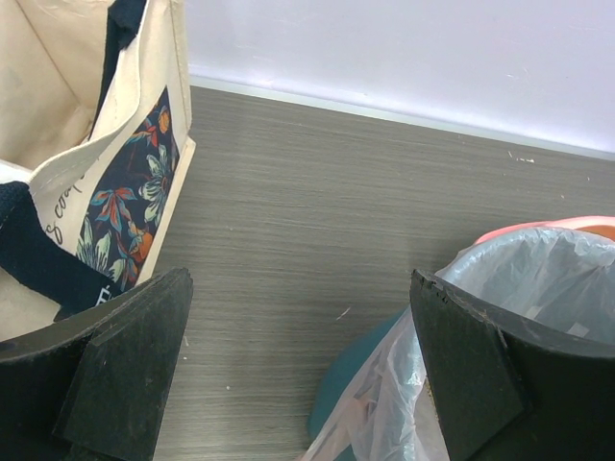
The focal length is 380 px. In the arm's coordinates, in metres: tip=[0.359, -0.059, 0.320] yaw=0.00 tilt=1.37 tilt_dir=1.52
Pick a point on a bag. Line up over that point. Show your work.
Bag: pixel (108, 110)
Spot straight below the gripper: (236, 375)
Offset right in the image ≈ -0.118 m
Offset up in the image ≈ 0.142 m
Image right, in the arm's axes = (cos(yaw), sin(yaw)) = (cos(0.00), sin(0.00)) = (1.000, 0.000)
Image up, in the arm's axes = (-sin(yaw), cos(yaw)) = (0.000, 1.000)
Move = offset right × image right + offset up × image up = -0.118 × (1.000, 0.000) + 0.142 × (0.000, 1.000) = (-0.118, 0.142) m
New position = tip + move = (0.359, -0.059) + (-0.118, 0.142) = (0.241, 0.083) m
Distance to move = √((-0.118)² + 0.142²) = 0.185 m
Already lined up (within 0.02 m)? 0.185 ≥ 0.02, so no
